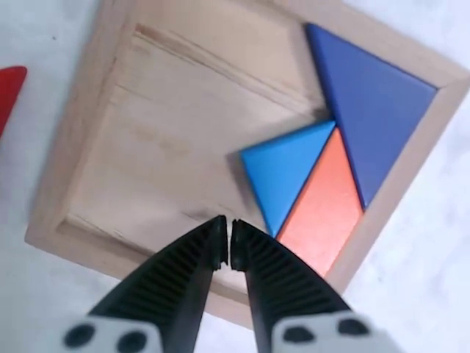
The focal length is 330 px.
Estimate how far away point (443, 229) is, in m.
0.13
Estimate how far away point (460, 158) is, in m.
0.12
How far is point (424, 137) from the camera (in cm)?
11.2
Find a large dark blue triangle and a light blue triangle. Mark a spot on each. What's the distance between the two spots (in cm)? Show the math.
Large dark blue triangle: pixel (375, 118), depth ≈ 11.0 cm
Light blue triangle: pixel (282, 165), depth ≈ 11.3 cm
Difference in the image plane ≈ 3.4 cm
Depth difference = 11.3 - 11.0 = 0.3 cm
Distance = √(difference in the image plane² + depth difference²) = √(3.4² + 0.3²) = 3.4 cm
